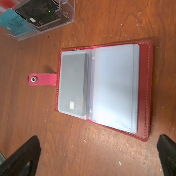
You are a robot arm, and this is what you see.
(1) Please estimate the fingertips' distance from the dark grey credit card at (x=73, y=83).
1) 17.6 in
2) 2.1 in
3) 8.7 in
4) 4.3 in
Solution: 4)
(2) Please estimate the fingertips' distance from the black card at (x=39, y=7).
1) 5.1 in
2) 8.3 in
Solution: 2)
